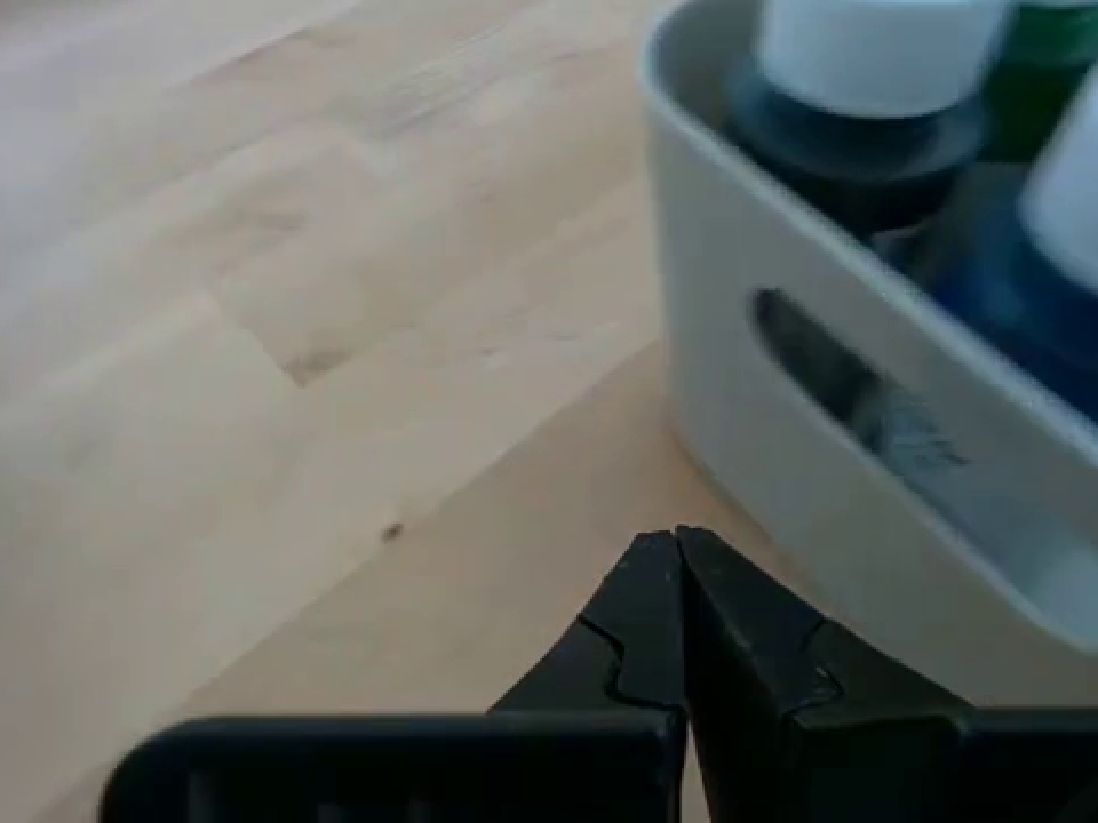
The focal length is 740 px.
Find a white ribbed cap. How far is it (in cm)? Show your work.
Position in the image: (870, 58)
Opposite edges: (758, 59), (989, 59)
Span in pixels = 989 - 758 = 231 px
True span ≈ 2.8 cm
Depth = focal length × true span / span in pixels = 740 × 2.8 / 231 = 9.0 cm
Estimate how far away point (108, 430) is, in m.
0.170
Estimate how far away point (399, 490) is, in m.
0.160
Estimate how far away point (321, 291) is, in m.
0.193
